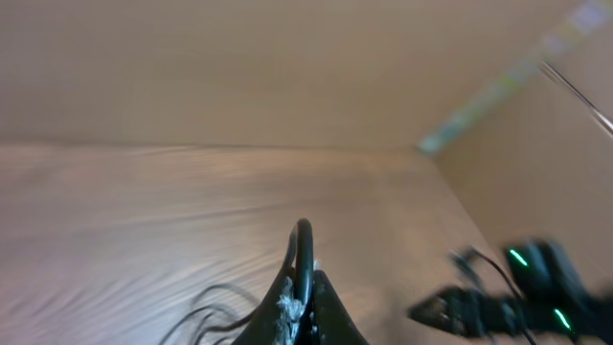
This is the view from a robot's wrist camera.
[request] What is the distance between the camera and the spot at pixel (130, 279), in m? Roughly is fine. Digits only.
[reply] 0.46
[request] In this image, which is closer: the spot at pixel (94, 176) or the spot at pixel (418, 265)?
[reply] spot at pixel (94, 176)
[request] The spot at pixel (79, 171) or the spot at pixel (370, 233), which one's closer?
[reply] spot at pixel (79, 171)
[request] Based on this photo, what's the distance between the spot at pixel (94, 176) and the spot at pixel (418, 265), in m? Roughly is fine. Digits only.
[reply] 0.73
[request] Which object has the greater depth, the spot at pixel (543, 302) or the spot at pixel (152, 227)?
[reply] spot at pixel (152, 227)
